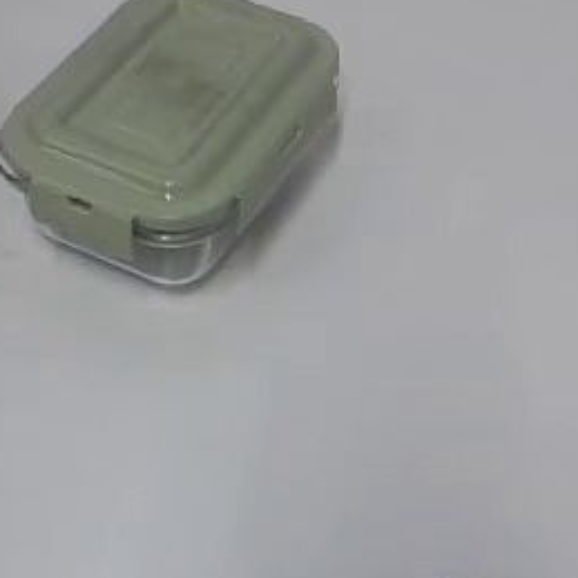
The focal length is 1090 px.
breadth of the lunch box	14.0 centimetres
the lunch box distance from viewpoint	43.1 centimetres
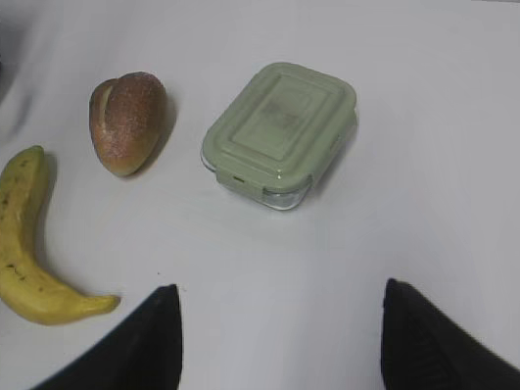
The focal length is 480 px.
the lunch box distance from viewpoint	41.1 centimetres
